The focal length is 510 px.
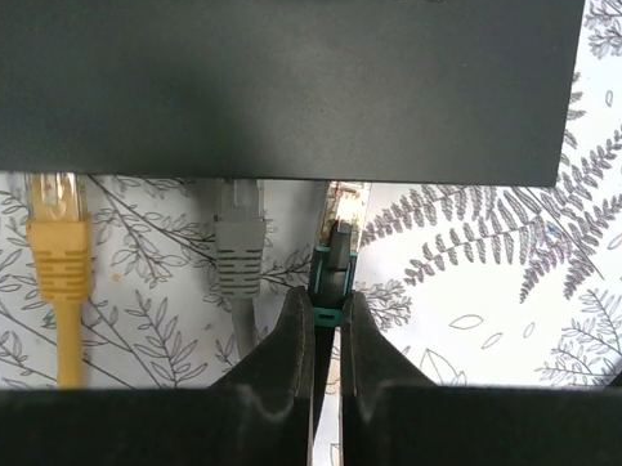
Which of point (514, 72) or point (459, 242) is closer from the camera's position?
point (514, 72)

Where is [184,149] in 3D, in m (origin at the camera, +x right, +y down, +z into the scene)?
(-0.028, -0.019, 0.115)

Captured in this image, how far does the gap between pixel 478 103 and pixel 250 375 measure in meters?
0.087

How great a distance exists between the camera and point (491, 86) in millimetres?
125

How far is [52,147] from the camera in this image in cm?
11.0

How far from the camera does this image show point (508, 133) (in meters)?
0.129

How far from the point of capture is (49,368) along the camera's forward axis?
0.147m

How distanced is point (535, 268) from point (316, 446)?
98mm

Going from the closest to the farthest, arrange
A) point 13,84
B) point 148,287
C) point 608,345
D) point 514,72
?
point 13,84 < point 514,72 < point 148,287 < point 608,345

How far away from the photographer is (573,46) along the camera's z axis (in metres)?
0.128

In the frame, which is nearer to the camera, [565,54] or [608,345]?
[565,54]

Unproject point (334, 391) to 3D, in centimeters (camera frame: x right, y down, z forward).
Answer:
(0.8, 5.3, 16.8)

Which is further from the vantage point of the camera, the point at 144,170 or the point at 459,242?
the point at 459,242

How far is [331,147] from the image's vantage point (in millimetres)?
121

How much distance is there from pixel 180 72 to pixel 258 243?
4.7 cm

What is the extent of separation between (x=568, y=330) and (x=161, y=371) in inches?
5.67

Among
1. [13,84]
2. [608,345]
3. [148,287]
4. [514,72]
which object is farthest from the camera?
[608,345]

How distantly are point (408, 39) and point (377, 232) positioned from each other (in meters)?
0.060

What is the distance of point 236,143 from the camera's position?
0.384ft

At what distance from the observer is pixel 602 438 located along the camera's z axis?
0.032 meters

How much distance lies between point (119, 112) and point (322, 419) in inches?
4.57

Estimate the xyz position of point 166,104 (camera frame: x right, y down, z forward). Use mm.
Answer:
(-31, -28, 112)

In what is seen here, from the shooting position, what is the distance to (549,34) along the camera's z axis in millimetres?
125
